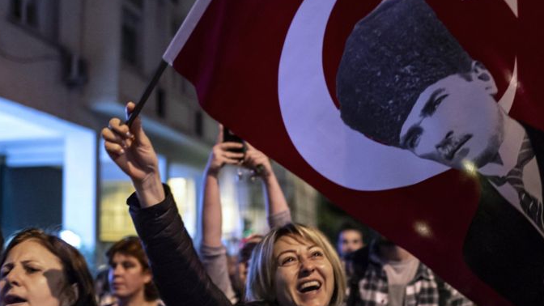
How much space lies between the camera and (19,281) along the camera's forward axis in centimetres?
283

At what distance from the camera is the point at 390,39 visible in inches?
120

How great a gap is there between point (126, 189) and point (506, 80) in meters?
16.7

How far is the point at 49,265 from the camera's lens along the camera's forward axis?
292 centimetres

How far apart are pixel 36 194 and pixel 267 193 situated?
45.6 ft

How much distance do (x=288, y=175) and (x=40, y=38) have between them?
2191 cm

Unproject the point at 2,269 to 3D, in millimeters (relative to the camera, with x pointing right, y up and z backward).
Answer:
(-975, -424, -2888)

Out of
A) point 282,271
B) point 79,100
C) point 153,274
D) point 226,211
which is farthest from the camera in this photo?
point 226,211

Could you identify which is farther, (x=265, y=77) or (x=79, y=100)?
(x=79, y=100)

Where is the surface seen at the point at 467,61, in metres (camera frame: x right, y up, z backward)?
(0.73, 0.34, -2.99)

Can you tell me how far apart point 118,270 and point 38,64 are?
9311mm

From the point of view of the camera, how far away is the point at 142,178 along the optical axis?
269 centimetres

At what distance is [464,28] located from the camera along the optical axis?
3052 mm

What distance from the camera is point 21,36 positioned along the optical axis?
42.3 feet

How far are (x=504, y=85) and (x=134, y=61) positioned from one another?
15.4 metres

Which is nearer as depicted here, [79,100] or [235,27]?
[235,27]

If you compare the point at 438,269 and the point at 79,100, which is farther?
the point at 79,100

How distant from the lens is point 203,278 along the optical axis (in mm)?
2803

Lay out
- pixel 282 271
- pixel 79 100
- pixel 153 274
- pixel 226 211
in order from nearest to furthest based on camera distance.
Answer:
pixel 153 274 < pixel 282 271 < pixel 79 100 < pixel 226 211

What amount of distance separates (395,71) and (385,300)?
254 centimetres

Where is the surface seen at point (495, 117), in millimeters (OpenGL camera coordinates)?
(804, 126, -2892)

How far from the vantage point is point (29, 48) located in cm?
1312

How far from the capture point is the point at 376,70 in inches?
120
